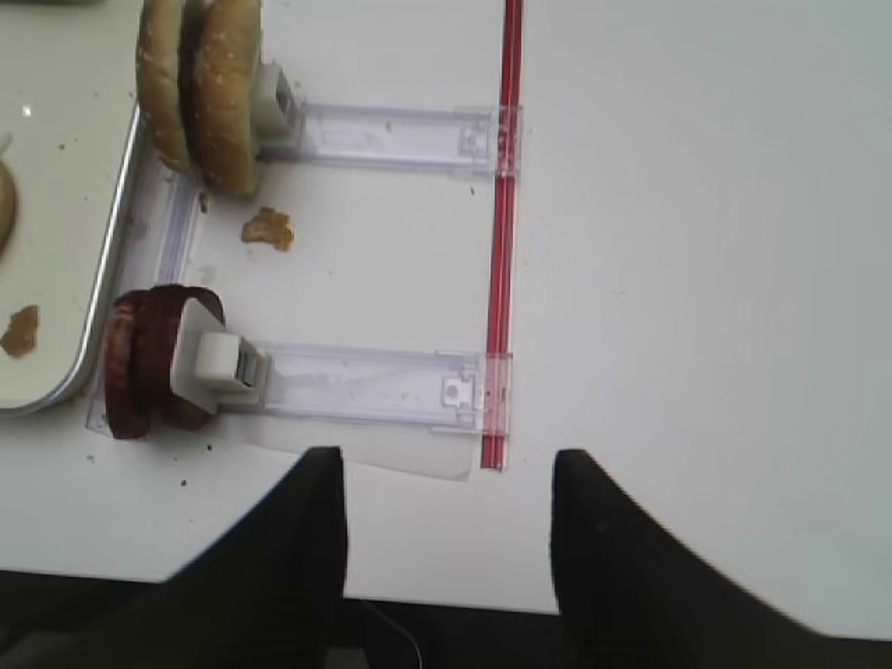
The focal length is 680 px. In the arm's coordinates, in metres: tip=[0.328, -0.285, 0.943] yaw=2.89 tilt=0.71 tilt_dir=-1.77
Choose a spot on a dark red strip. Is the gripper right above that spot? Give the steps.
Dark red strip: pixel (506, 181)
Where the gripper would land: (463, 527)
Gap right in the image ≈ 0.023 m
Gap up in the image ≈ 0.171 m
Image right, in the arm's axes = (cos(yaw), sin(yaw)) = (cos(2.89), sin(2.89)) = (-0.969, 0.249)
Image up, in the arm's axes = (-sin(yaw), cos(yaw)) = (-0.249, -0.969)
Move = gap right * image right + gap up * image up = 0.023 * (-0.969, 0.249) + 0.171 * (-0.249, -0.969) = (-0.065, -0.160) m
Goal = tip + move = (0.328, -0.285) + (-0.065, -0.160) = (0.263, -0.445) m
Distance to move = sqrt((-0.065)^2 + (-0.160)^2) = 0.173 m
Lined up (within 0.02 m)? 0.173 >= 0.02, so no
